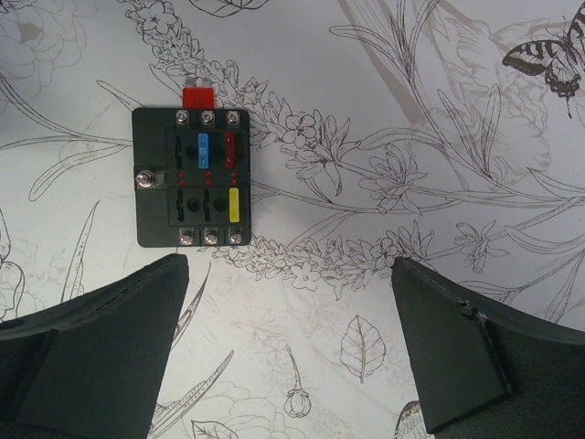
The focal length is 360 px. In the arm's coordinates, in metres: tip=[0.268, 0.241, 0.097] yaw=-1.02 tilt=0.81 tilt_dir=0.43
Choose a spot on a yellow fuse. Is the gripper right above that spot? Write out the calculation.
Yellow fuse: pixel (234, 192)
Going straight down, the gripper lands at: (270, 239)
Error right in the image ≈ -0.021 m
Error up in the image ≈ 0.031 m
Image right, in the arm's axes = (cos(yaw), sin(yaw)) = (cos(-1.02), sin(-1.02)) = (0.523, -0.852)
Image up, in the arm's axes = (-sin(yaw), cos(yaw)) = (0.852, 0.523)
Move = error right · image right + error up · image up = -0.021 · (0.523, -0.852) + 0.031 · (0.852, 0.523) = (0.015, 0.034) m
Target = tip + move = (0.268, 0.241) + (0.015, 0.034) = (0.283, 0.275) m
Length of the move = √(0.015² + 0.034²) = 0.037 m
Lined up (within 0.02 m)? 0.037 ≥ 0.02, so no
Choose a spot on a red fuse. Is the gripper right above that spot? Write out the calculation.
Red fuse: pixel (230, 139)
Going straight down, the gripper lands at: (270, 239)
Error right in the image ≈ -0.023 m
Error up in the image ≈ 0.060 m
Image right, in the arm's axes = (cos(yaw), sin(yaw)) = (cos(-1.02), sin(-1.02)) = (0.523, -0.852)
Image up, in the arm's axes = (-sin(yaw), cos(yaw)) = (0.852, 0.523)
Move = error right · image right + error up · image up = -0.023 · (0.523, -0.852) + 0.060 · (0.852, 0.523) = (0.039, 0.051) m
Target = tip + move = (0.268, 0.241) + (0.039, 0.051) = (0.307, 0.292) m
Length of the move = √(0.039² + 0.051²) = 0.064 m
Lined up (within 0.02 m)? 0.064 ≥ 0.02, so no
